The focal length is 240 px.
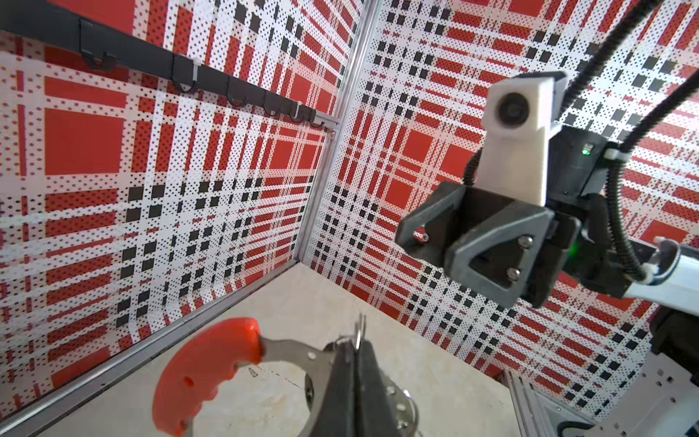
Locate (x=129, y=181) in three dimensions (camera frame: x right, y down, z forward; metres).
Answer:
(-0.319, -0.045, 0.348)

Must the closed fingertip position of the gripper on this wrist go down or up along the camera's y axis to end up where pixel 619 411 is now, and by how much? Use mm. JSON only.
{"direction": "down", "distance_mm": 219}

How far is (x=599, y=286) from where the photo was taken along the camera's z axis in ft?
0.740

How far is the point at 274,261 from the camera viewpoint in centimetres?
79.7

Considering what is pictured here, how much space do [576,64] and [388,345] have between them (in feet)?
2.534

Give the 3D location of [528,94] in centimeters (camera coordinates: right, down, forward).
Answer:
(10.5, -6.9, 15.0)

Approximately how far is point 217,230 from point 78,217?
0.773 feet

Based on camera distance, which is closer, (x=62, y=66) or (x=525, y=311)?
(x=62, y=66)

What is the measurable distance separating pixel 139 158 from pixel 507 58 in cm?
77.6

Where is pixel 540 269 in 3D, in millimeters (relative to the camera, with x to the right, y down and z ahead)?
(126, 34, 168)

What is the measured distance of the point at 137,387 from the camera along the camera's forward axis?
38.8 centimetres

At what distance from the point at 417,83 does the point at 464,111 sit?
0.148 m

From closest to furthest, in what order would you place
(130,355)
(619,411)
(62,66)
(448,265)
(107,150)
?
(448,265), (62,66), (107,150), (619,411), (130,355)

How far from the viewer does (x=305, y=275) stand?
0.798 meters

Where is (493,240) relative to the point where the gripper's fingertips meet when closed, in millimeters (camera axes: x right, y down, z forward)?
(80, -38, 46)

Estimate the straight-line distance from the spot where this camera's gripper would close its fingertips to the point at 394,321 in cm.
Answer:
71.2

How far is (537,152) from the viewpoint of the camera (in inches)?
6.61

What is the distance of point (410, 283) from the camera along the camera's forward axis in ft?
2.592

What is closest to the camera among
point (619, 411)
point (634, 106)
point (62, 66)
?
point (62, 66)

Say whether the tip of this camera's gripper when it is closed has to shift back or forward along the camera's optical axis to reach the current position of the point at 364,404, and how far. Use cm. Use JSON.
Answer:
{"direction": "back", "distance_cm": 3.3}

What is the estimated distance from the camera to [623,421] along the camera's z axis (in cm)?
35.4

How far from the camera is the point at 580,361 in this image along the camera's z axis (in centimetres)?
66.1

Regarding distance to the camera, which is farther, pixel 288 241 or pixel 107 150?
pixel 288 241

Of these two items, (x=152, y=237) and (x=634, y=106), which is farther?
(x=634, y=106)

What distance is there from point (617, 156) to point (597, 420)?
0.853m

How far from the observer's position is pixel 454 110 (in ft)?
2.171

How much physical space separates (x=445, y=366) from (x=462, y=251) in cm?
66.8
